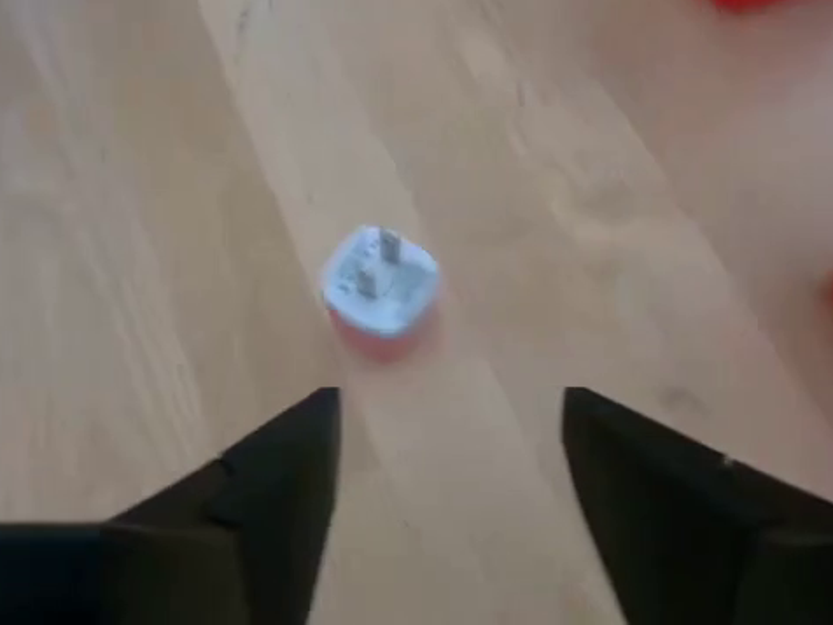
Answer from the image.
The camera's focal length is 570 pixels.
Test: the small pink-and-white plug at (380,282) width greater than 6 centimetres? True or false?
=> False.
What distance is the small pink-and-white plug at (380,282) from the camera at (centimetres)?
=> 16.3
